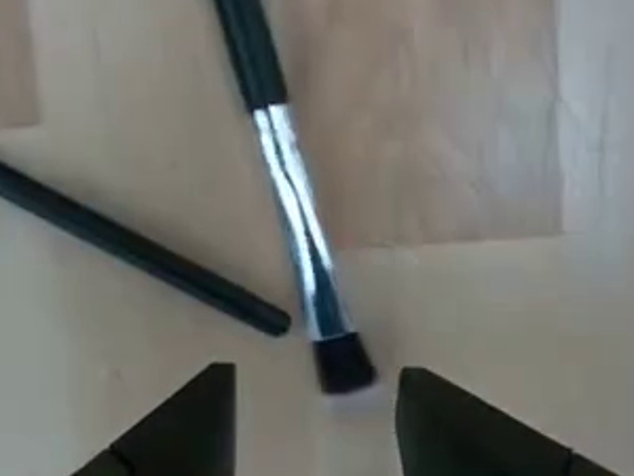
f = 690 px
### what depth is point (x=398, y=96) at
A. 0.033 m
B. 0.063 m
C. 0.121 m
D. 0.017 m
C

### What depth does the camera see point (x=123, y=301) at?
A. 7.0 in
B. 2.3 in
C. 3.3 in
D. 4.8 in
D

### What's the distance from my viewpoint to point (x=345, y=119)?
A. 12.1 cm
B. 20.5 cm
A

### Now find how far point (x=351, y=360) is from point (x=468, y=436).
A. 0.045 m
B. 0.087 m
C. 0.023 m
A

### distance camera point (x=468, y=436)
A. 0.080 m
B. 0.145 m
A

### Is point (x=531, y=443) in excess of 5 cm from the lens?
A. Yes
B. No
A

